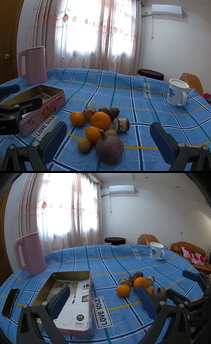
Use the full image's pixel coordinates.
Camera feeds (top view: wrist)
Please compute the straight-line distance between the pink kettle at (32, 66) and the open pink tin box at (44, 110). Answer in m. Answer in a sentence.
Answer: The estimated distance from the open pink tin box at (44, 110) to the pink kettle at (32, 66) is 0.367 meters.
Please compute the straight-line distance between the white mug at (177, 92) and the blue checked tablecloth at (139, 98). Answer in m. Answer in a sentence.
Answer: The estimated distance from the blue checked tablecloth at (139, 98) to the white mug at (177, 92) is 0.163 meters.
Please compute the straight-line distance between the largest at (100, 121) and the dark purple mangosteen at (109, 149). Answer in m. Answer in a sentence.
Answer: The estimated distance from the dark purple mangosteen at (109, 149) to the largest at (100, 121) is 0.080 meters.
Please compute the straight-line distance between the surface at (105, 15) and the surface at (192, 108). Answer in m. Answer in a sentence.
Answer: The estimated distance from the surface at (192, 108) to the surface at (105, 15) is 1.675 meters.
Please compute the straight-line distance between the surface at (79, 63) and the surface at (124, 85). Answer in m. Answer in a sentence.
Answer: The estimated distance from the surface at (124, 85) to the surface at (79, 63) is 1.066 meters.
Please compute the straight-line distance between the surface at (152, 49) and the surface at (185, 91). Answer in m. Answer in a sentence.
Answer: The estimated distance from the surface at (185, 91) to the surface at (152, 49) is 2.342 meters.
